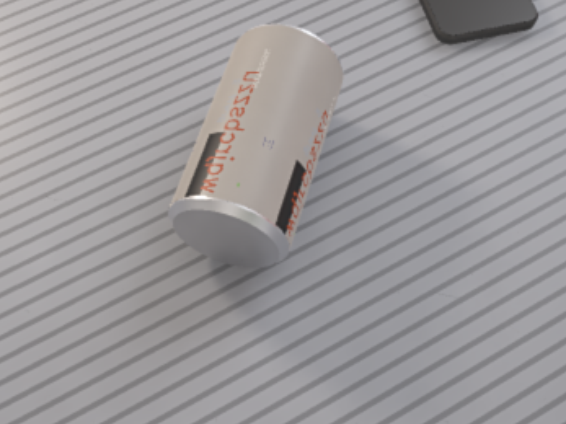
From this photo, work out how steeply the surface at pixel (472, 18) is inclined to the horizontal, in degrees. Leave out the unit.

0

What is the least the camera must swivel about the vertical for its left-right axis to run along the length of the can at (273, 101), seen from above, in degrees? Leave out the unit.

74

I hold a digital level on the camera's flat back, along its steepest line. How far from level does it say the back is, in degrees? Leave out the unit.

29

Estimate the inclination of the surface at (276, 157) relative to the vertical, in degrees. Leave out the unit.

62

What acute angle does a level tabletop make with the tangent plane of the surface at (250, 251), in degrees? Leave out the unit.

90

